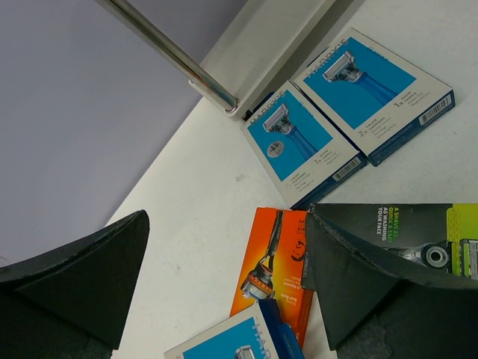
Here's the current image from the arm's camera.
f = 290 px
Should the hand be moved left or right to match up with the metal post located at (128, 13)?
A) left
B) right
A) left
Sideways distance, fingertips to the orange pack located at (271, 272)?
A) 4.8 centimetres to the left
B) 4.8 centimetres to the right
B) 4.8 centimetres to the right
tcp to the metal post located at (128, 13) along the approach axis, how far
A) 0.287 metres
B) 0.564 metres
A) 0.287 metres
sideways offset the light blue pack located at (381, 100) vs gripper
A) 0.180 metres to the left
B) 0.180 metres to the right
B) 0.180 metres to the right
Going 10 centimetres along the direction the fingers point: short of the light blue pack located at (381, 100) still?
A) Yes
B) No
A) Yes
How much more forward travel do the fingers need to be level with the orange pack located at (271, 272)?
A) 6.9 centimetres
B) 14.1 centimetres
A) 6.9 centimetres
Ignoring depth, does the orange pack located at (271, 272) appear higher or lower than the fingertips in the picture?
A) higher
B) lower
B) lower
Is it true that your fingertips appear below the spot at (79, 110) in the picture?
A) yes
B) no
A) yes
